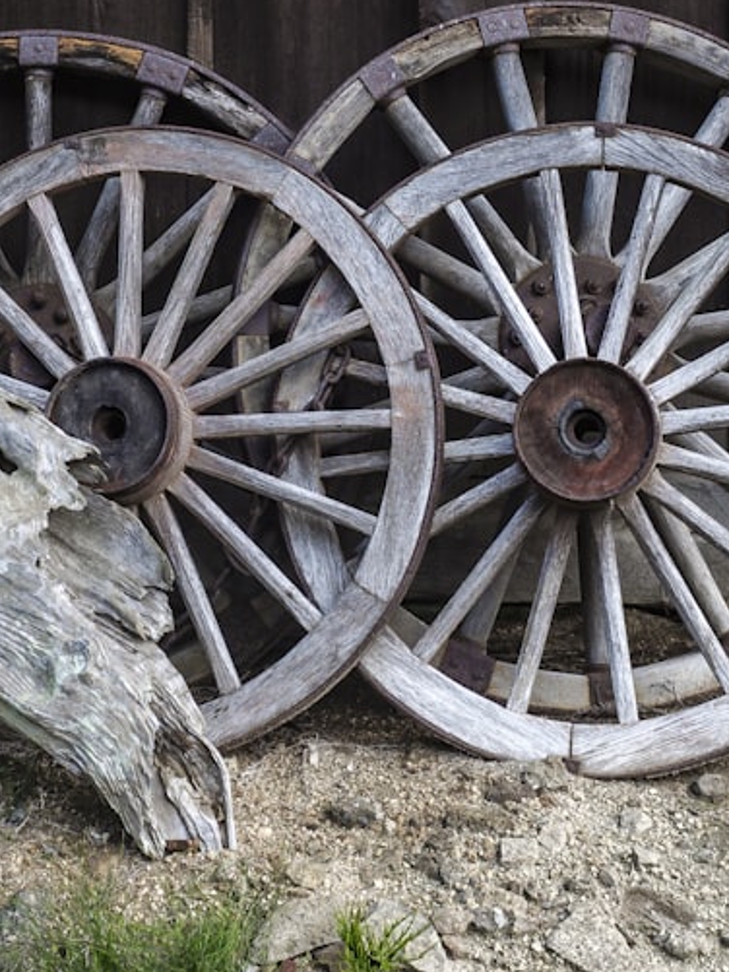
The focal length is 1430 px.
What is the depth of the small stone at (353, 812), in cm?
276.4
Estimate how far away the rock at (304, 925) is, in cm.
232.2
